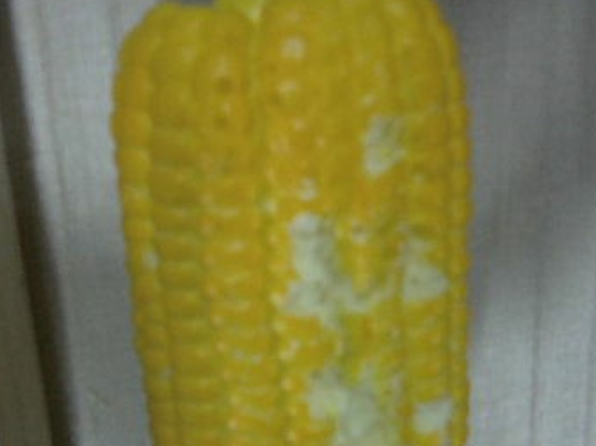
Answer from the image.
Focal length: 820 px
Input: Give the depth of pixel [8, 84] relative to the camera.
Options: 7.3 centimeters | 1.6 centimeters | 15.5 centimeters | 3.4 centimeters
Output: 15.5 centimeters
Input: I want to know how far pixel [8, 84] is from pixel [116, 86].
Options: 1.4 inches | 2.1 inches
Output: 2.1 inches
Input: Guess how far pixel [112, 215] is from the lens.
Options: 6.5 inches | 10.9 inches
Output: 6.5 inches
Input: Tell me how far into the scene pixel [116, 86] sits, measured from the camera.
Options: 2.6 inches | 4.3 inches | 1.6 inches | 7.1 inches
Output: 4.3 inches
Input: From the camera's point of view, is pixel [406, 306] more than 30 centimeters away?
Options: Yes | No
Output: No
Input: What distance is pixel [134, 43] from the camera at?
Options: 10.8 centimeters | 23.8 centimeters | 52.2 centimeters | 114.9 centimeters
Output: 10.8 centimeters
